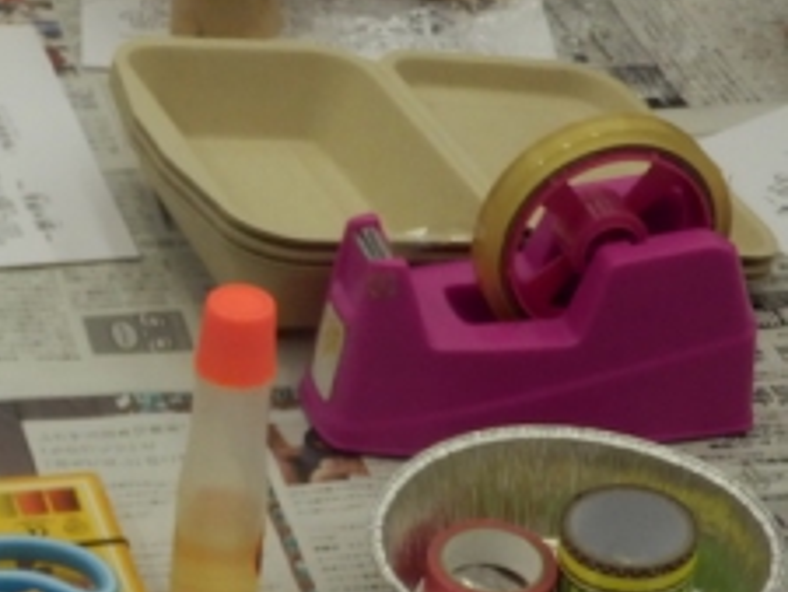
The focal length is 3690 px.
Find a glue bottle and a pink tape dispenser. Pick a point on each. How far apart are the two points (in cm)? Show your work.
Glue bottle: pixel (225, 460), depth: about 119.9 cm
Pink tape dispenser: pixel (548, 306), depth: about 129.4 cm
Difference across the image: about 13.1 cm
Depth difference = 129.4 - 119.9 = 9.5 cm
Straight-line distance = sqrt(difference across the image^2 + depth difference^2) = sqrt(13.1^2 + 9.5^2) = 16.2 cm
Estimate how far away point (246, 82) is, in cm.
144.1
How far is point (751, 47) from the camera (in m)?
1.55
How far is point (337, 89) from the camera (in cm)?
143.7
